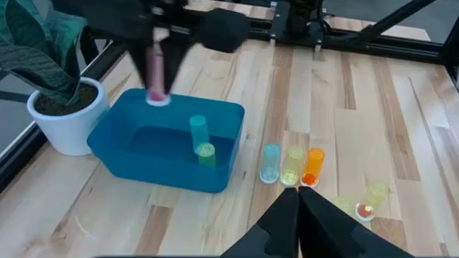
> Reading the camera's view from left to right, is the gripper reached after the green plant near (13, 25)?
Yes.
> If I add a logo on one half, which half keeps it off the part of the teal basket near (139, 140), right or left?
Right.
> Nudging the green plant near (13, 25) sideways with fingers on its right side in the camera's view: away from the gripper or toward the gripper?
Away from the gripper.
